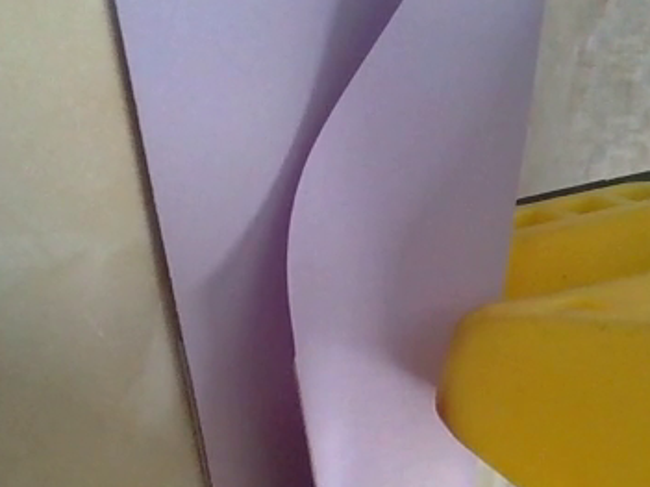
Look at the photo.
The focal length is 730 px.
How much distance separates the camera from the surface at (228, 310)?
It's about 8.4 centimeters away.
Looking at this photo, what's the depth of the surface at (595, 76)?
The surface at (595, 76) sits about 21.9 centimeters away.
I want to know how far the surface at (343, 310) is from the camera.
9.1 centimeters from the camera.
How far does the surface at (430, 78) lie from the point of view of this shot?
Maybe 9.2 centimeters.
How far apart, point to point, are the surface at (586, 471) and the surface at (430, 78)?
Best guess: 5.0 centimeters.
So how far away from us is the surface at (586, 471) in this picture?
The camera is 7.8 centimeters from the surface at (586, 471).
